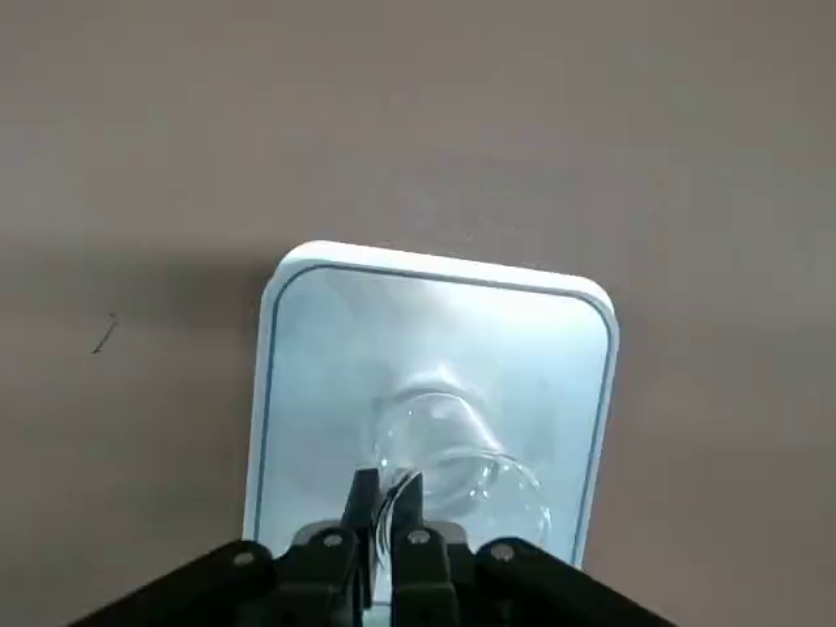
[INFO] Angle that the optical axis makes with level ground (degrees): 82
